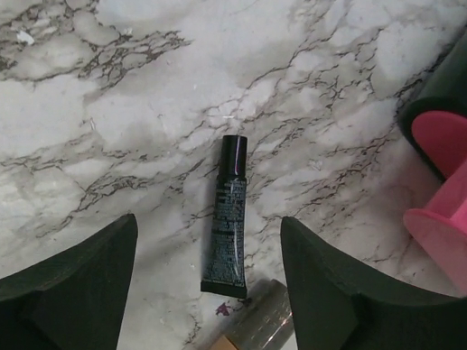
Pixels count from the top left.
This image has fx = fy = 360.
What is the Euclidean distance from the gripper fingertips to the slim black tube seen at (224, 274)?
7.4 cm
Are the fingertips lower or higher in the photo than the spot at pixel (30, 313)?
higher
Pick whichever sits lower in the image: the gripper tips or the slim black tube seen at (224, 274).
the slim black tube seen at (224, 274)
